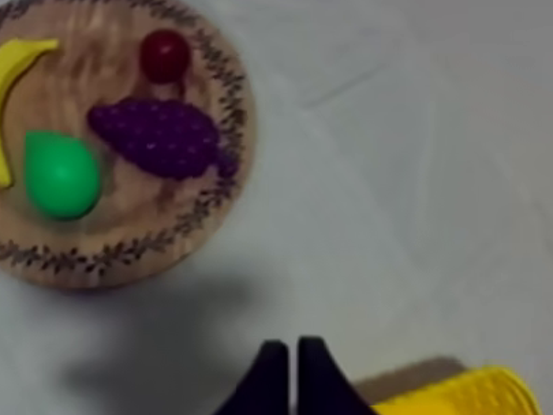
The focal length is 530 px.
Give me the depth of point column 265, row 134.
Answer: Around 48.3 cm.
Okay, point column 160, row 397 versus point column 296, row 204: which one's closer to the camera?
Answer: Point column 160, row 397.
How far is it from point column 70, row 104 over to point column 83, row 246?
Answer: Around 13.0 cm.
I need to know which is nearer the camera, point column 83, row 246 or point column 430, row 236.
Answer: Point column 83, row 246.
